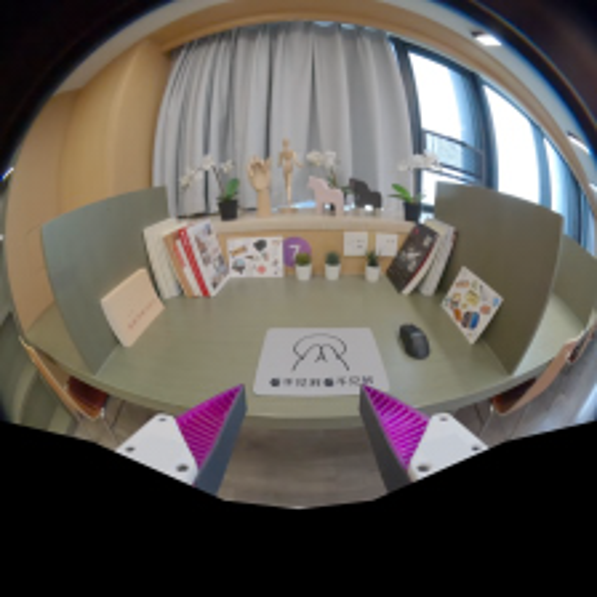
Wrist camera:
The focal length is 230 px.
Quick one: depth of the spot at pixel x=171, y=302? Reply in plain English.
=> Estimated at 70.8 cm.
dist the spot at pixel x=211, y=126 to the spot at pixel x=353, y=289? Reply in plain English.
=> Somewhere around 102.9 cm.
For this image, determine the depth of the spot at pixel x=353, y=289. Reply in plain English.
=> Roughly 75.2 cm.
